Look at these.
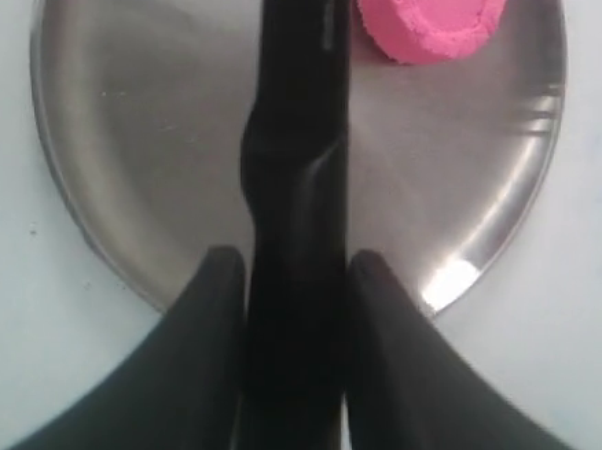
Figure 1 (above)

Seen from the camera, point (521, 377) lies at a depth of 344 mm.
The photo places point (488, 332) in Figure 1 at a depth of 335 mm.
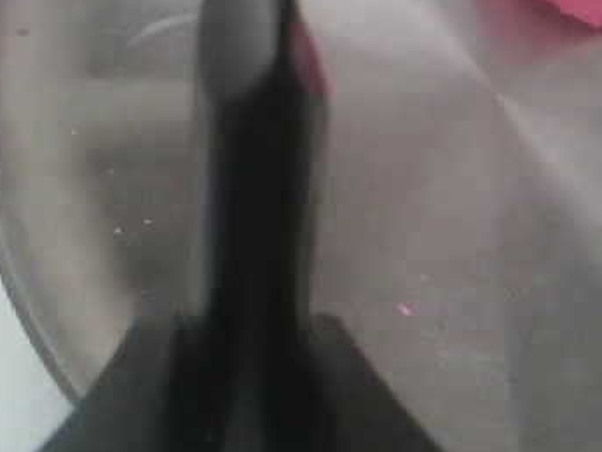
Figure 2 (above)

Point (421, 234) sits 223 mm from the camera.
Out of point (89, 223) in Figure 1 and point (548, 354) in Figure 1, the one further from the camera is point (548, 354) in Figure 1.
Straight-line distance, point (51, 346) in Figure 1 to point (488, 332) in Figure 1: 198 mm.
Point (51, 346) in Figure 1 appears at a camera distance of 279 mm.
